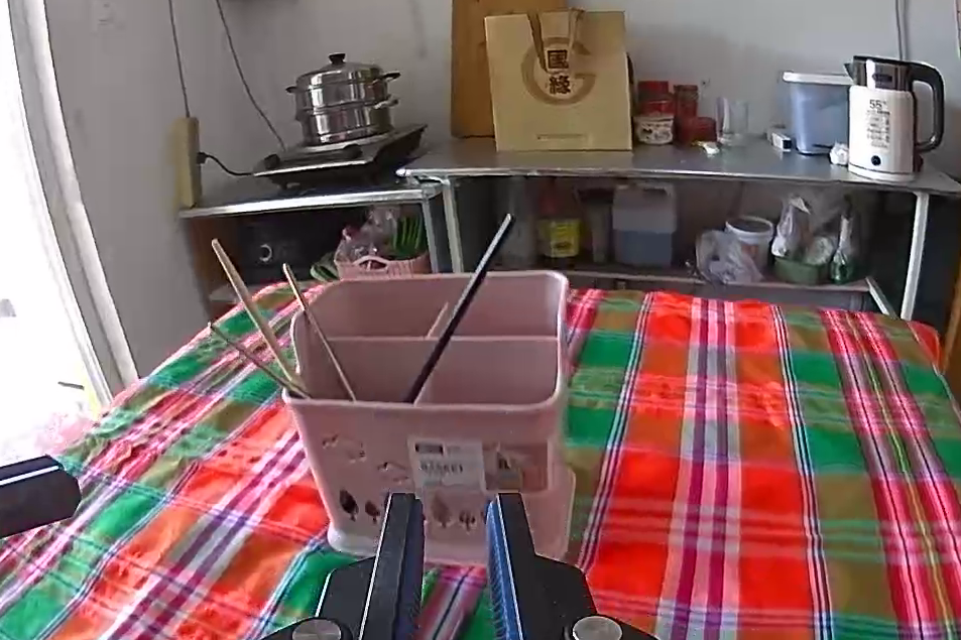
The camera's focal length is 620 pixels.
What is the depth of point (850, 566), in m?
0.284
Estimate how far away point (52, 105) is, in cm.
112.9
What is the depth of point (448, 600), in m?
0.322
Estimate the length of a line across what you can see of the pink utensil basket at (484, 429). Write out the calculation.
Actual size ≈ 16.9 cm
Opposite edges: (424, 275), (433, 560)
Size in pixels = √((433 − 424)² + (560 − 275)²) = 285 px
